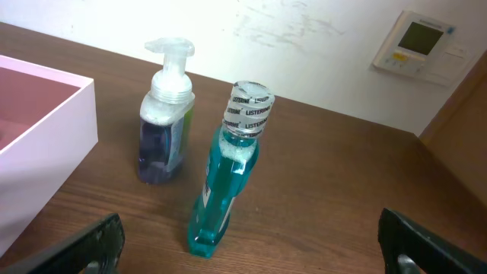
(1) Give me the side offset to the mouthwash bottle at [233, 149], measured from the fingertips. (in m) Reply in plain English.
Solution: With respect to the gripper tips, the lateral displacement of the mouthwash bottle at [233, 149] is 0.006 meters to the left.
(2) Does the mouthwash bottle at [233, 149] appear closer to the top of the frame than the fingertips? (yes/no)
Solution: Yes.
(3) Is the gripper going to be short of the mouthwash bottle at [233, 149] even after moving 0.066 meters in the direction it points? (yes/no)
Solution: Yes
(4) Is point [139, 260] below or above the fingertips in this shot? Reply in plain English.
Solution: Point [139, 260] appears below the fingertips in the shot.
